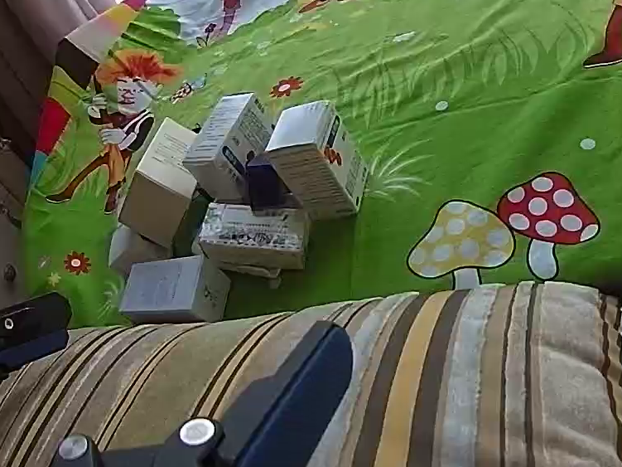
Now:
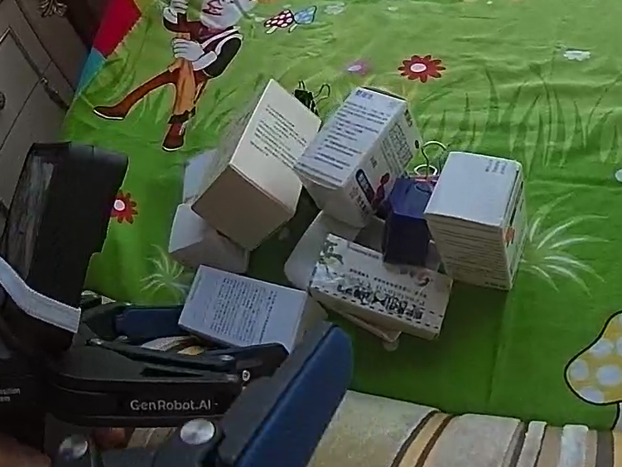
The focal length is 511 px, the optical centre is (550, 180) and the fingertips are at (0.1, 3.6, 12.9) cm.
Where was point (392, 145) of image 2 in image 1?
[250, 128]
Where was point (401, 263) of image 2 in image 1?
[265, 208]
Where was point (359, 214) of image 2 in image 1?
[235, 186]
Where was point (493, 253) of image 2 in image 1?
[321, 172]
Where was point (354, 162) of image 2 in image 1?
[220, 142]
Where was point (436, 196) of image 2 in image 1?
[272, 140]
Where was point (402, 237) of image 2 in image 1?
[261, 186]
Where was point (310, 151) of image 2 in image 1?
[191, 148]
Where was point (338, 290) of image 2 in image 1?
[220, 238]
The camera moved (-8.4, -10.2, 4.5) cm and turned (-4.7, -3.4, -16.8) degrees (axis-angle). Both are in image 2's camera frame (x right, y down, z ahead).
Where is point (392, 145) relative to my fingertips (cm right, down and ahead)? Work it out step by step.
In image 1: (250, 128)
Lens distortion: too large to triangulate
Depth by eye ≈ 28.1 cm
Right of the camera ≈ -9.0 cm
Down from the camera ≈ -2.0 cm
From the fingertips = (right, down, depth) − fingertips = (-9.0, -2.0, 28.1) − (0.1, 3.6, 12.9) = (-9.1, -5.6, 15.2) cm
Would closing now pinch that exact spot? no
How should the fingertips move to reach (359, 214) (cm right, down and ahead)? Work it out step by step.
In image 1: (235, 186)
Lens distortion: too large to triangulate
Depth by eye ≈ 27.2 cm
Right of the camera ≈ -10.7 cm
Down from the camera ≈ 1.9 cm
From the fingertips = (right, down, depth) − fingertips = (-10.7, 1.9, 27.2) − (0.1, 3.6, 12.9) = (-10.8, -1.7, 14.3) cm
Would closing now pinch that exact spot? no
